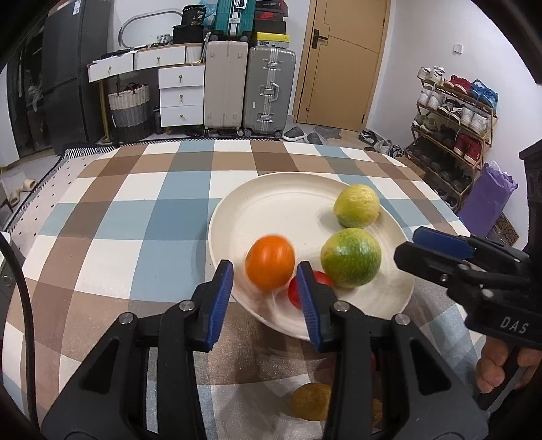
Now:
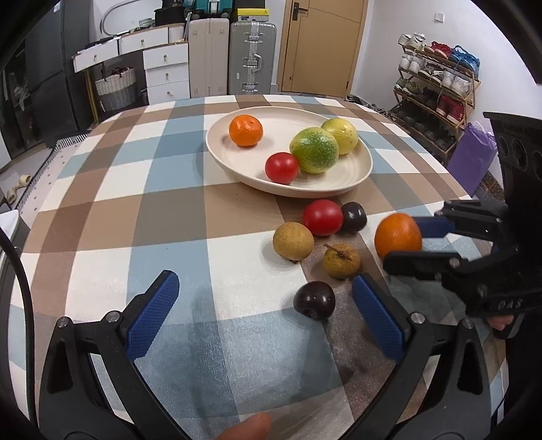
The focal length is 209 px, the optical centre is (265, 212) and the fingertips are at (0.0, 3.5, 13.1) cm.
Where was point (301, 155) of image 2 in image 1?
[334, 268]
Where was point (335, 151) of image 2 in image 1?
[377, 264]
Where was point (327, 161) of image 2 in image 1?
[365, 278]
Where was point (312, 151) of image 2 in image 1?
[350, 266]
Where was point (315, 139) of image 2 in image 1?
[357, 249]
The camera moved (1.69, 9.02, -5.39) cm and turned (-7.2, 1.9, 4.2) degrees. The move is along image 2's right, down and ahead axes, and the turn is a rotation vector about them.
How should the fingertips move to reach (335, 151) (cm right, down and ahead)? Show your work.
In image 1: (377, 264)
Lens distortion: too large to triangulate
Depth ~ 23.2 cm
Right of the camera ~ 8.4 cm
Down from the camera ~ -7.4 cm
Offset = (right, down, depth) - fingertips = (8.4, -7.4, 23.2) - (0.0, 3.5, 13.1) = (8.4, -10.9, 10.1) cm
Between the fingers? no
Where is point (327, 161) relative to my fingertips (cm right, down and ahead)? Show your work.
In image 1: (365, 278)
Lens distortion: too large to triangulate
Depth ~ 23.1 cm
Right of the camera ~ 7.2 cm
Down from the camera ~ -6.0 cm
Offset = (right, down, depth) - fingertips = (7.2, -6.0, 23.1) - (0.0, 3.5, 13.1) = (7.2, -9.5, 10.0) cm
Between the fingers? no
